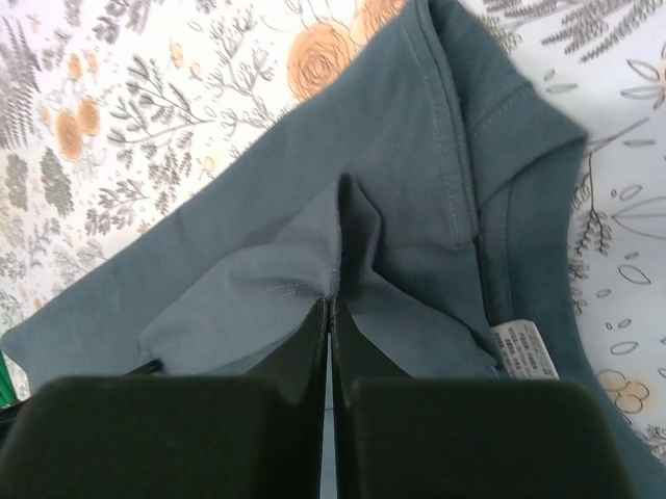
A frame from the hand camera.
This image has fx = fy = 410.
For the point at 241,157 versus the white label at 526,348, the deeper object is the point at 241,157.
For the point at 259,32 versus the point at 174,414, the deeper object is the point at 259,32.
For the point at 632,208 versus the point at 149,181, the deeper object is the point at 149,181.
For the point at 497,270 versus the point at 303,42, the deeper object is the point at 303,42.
